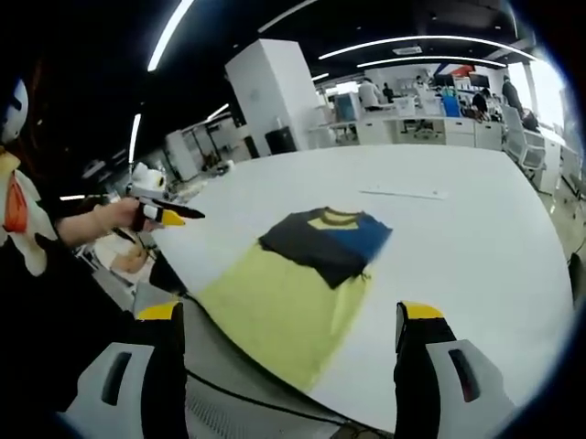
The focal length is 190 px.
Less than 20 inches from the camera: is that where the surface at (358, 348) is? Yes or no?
Yes.

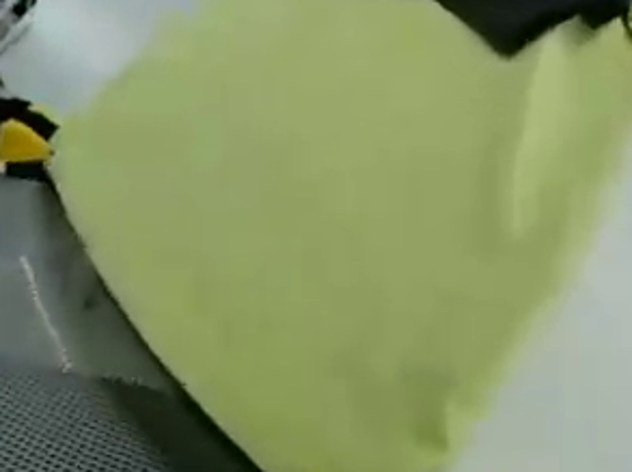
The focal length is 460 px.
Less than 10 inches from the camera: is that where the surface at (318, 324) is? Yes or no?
Yes.

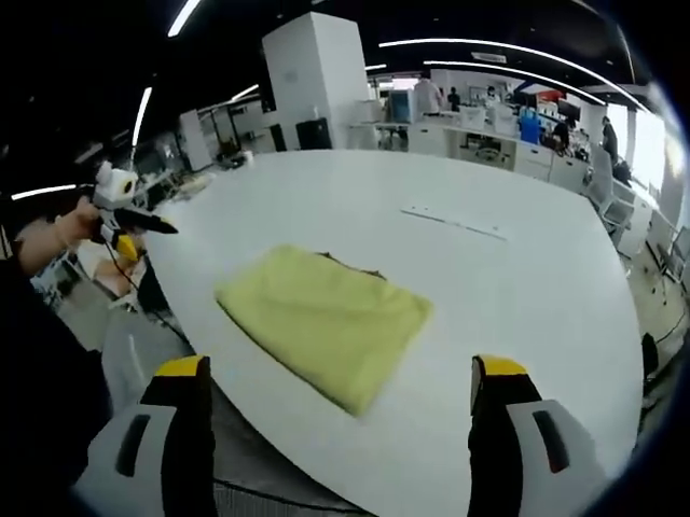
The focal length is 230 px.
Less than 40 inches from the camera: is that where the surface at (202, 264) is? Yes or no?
Yes.

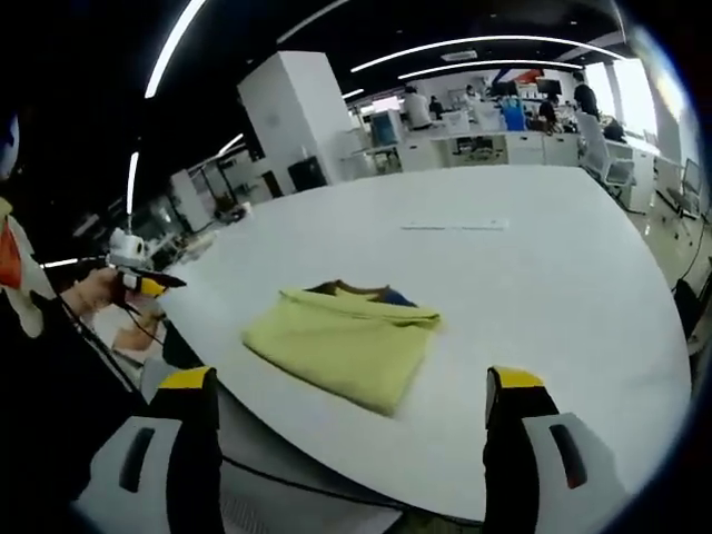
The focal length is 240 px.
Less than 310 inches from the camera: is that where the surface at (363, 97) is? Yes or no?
Yes.

